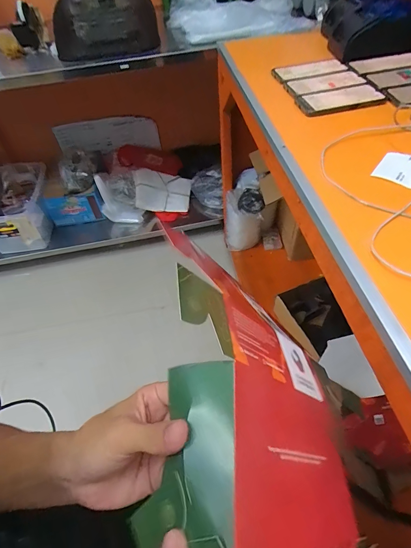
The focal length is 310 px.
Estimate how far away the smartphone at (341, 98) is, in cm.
63.0
